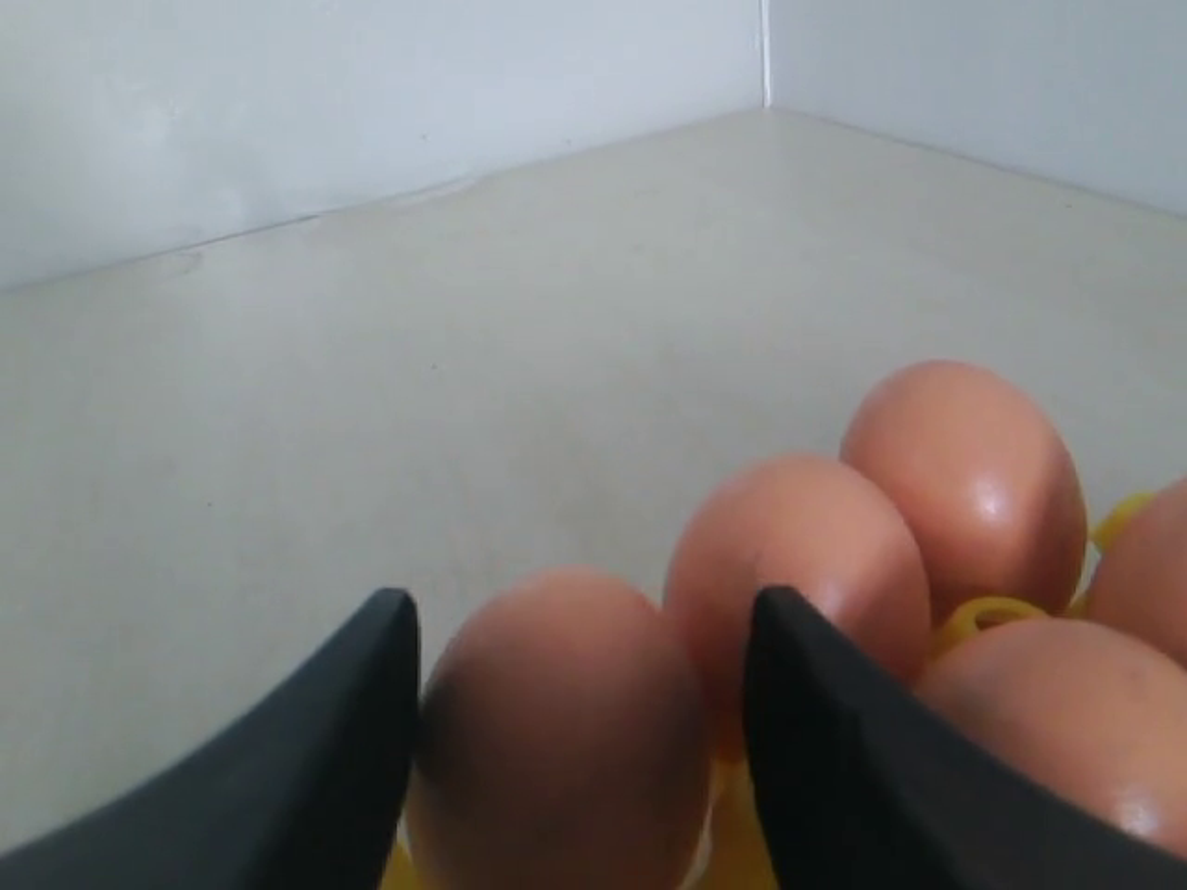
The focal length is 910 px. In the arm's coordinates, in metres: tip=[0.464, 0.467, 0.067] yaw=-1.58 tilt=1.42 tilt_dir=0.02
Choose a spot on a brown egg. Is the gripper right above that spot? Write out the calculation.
Brown egg: at (562, 770)
Going straight down, the gripper lands at: (587, 648)
Offset right in the picture ≈ -0.003 m
Offset up in the picture ≈ -0.019 m
Picture right, in the arm's axes = (cos(yaw), sin(yaw)) = (cos(-1.58), sin(-1.58)) = (-0.009, -1.000)
Picture up, in the arm's axes = (-sin(yaw), cos(yaw)) = (1.000, -0.009)
Move = offset right × picture right + offset up × picture up = -0.003 × (-0.009, -1.000) + (-0.019) × (1.000, -0.009) = (-0.019, 0.003) m
New position = tip + move = (0.464, 0.467) + (-0.019, 0.003) = (0.445, 0.470) m
Length of the move = √((-0.019)² + 0.003²) = 0.019 m
Lined up (within 0.02 m)? 0.019 < 0.02, so yes
